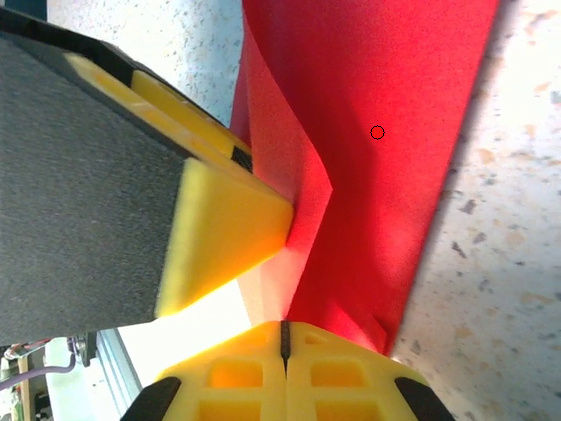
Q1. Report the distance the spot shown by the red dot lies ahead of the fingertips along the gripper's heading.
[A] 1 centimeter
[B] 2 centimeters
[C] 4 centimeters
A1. [B] 2 centimeters

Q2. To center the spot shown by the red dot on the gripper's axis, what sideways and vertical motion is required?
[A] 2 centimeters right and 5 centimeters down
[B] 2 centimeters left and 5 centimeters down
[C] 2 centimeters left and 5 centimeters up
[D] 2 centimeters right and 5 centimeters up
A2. [D] 2 centimeters right and 5 centimeters up

